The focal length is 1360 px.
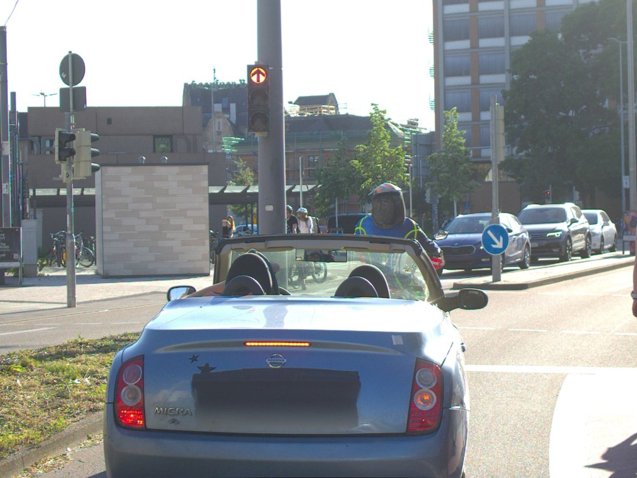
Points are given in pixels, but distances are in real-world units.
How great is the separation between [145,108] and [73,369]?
61.4m

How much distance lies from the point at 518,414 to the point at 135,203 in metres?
24.8

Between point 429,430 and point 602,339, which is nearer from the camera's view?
point 429,430

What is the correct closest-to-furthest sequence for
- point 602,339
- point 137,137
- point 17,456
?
point 17,456, point 602,339, point 137,137

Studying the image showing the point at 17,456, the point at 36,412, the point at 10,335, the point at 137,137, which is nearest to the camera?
the point at 17,456

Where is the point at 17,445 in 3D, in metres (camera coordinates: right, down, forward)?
(-1.80, 1.23, 8.17)

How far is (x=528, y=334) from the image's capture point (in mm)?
17145

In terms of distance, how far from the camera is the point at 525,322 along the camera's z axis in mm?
19000

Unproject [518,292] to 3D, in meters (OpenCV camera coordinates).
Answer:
(3.66, 0.97, 24.93)

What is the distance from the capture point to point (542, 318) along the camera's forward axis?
19666mm

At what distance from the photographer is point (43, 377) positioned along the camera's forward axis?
11.5m

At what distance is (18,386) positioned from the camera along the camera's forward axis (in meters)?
10.8

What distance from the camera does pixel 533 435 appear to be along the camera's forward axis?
9.49 m

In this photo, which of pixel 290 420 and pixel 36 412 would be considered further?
pixel 36 412

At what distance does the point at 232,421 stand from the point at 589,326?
12.9 meters

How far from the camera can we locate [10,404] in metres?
9.90

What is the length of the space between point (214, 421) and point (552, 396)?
6.49 metres

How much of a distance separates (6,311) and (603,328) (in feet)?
34.5

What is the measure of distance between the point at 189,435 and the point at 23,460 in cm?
242

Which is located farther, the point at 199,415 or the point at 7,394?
the point at 7,394

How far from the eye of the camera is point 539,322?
18858 millimetres

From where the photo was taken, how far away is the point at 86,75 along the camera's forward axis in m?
24.7

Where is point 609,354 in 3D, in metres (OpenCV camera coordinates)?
(3.17, 1.25, 14.89)
